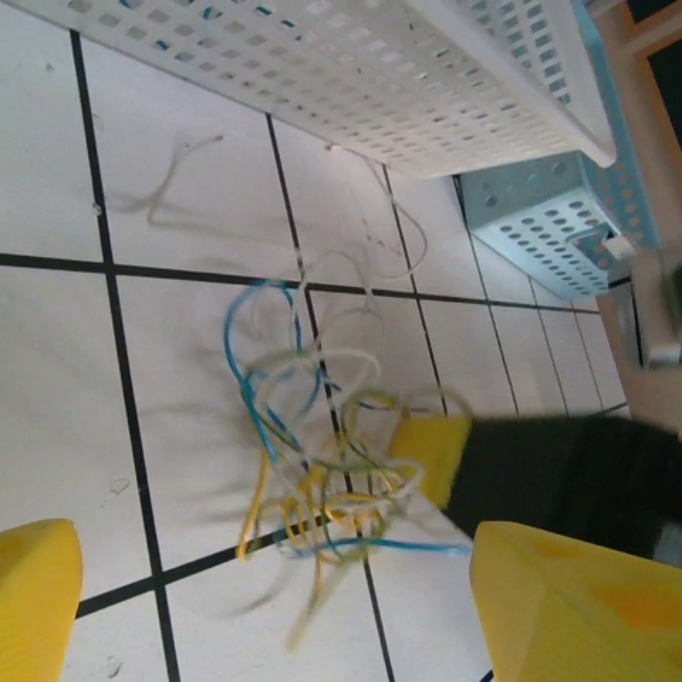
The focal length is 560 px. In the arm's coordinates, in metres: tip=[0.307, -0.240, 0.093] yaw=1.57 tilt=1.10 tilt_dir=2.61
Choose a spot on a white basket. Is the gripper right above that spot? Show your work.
White basket: pixel (428, 85)
Where the gripper would land: (49, 561)
Offset right in the image ~ 0.092 m
Offset up in the image ~ 0.181 m
Image right, in the arm's axes = (cos(yaw), sin(yaw)) = (cos(1.57), sin(1.57)) = (0.001, 1.000)
Image up, in the arm's axes = (-sin(yaw), cos(yaw)) = (-1.000, 0.001)
Move = offset right * image right + offset up * image up = 0.092 * (0.001, 1.000) + 0.181 * (-1.000, 0.001) = (-0.181, 0.092) m
Target = tip + move = (0.307, -0.240) + (-0.181, 0.092) = (0.126, -0.148) m
Length of the move = sqrt((-0.181)**2 + 0.092**2) = 0.203 m
Lined up (within 0.02 m)? 0.203 >= 0.02, so no
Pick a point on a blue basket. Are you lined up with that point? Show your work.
Blue basket: pixel (547, 212)
Where the gripper would land: (49, 561)
Offset right in the image ~ 0.277 m
Offset up in the image ~ 0.224 m
Image right, in the arm's axes = (cos(yaw), sin(yaw)) = (cos(1.57), sin(1.57)) = (0.001, 1.000)
Image up, in the arm's axes = (-sin(yaw), cos(yaw)) = (-1.000, 0.001)
Move = offset right * image right + offset up * image up = 0.277 * (0.001, 1.000) + 0.224 * (-1.000, 0.001) = (-0.224, 0.277) m
Target = tip + move = (0.307, -0.240) + (-0.224, 0.277) = (0.083, 0.037) m
Length of the move = sqrt((-0.224)**2 + 0.277**2) = 0.356 m
Lined up (within 0.02 m)? 0.356 >= 0.02, so no
